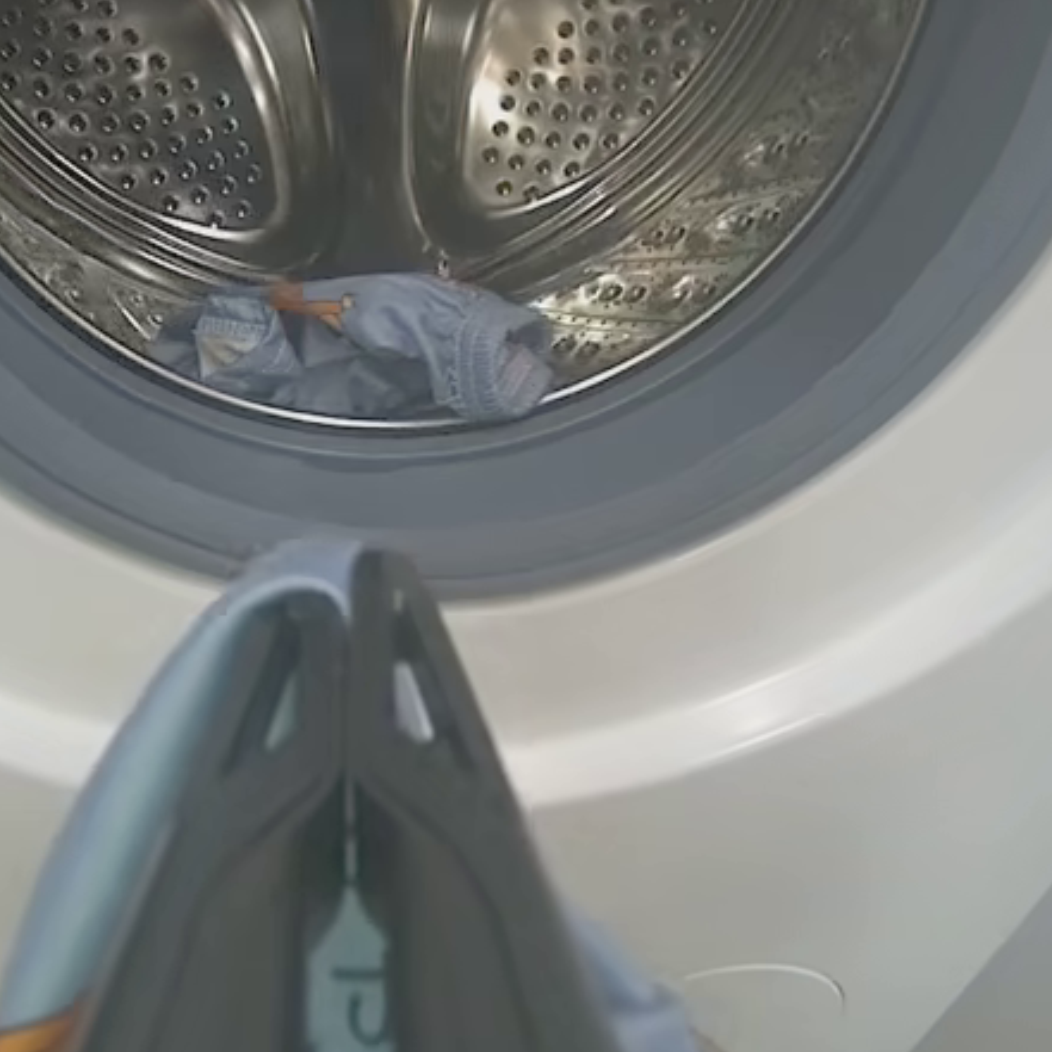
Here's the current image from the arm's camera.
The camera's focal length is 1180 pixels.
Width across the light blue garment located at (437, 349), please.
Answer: 4.8 centimeters
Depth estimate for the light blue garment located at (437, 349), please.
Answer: 39.7 centimeters from the camera.
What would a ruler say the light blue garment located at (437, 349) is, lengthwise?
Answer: Maybe 14.4 centimeters.
